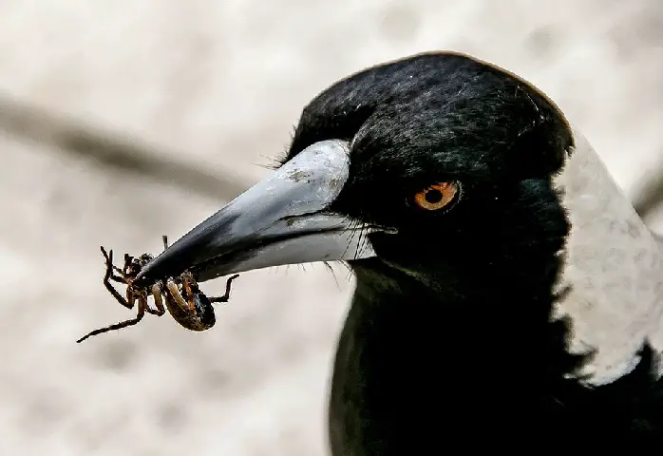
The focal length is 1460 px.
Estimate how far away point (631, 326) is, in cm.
30.6
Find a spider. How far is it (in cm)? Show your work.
Pixel: (160, 293)
Edge pixels: (104, 283), (226, 300)
Size in the image = √((226 - 104)² + (300 - 283)²) = 123 px
Real size ≈ 2.7 cm
Depth = focal length · real size / size in the image = 1460 · 2.7 / 123 = 32.0 cm
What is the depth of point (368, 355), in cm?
33.1
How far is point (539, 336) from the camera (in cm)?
30.3
